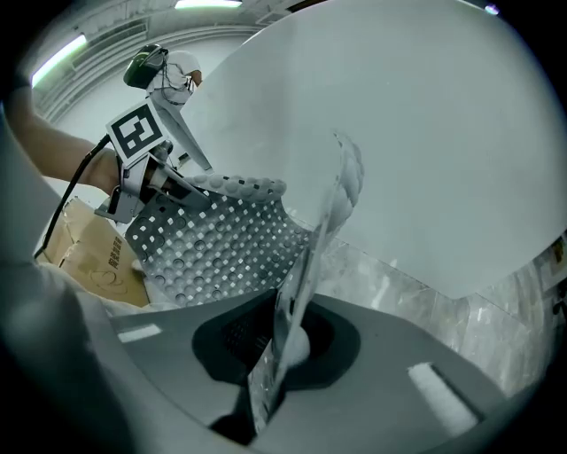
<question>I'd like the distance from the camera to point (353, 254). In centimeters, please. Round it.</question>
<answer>About 40 cm</answer>
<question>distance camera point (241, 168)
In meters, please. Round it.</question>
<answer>About 0.59 m</answer>
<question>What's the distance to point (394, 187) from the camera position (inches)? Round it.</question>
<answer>About 9 in</answer>
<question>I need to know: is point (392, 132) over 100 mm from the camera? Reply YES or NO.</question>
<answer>YES</answer>
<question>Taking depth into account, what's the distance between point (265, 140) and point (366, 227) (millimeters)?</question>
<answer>About 410 mm</answer>
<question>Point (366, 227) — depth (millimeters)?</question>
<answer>About 343 mm</answer>
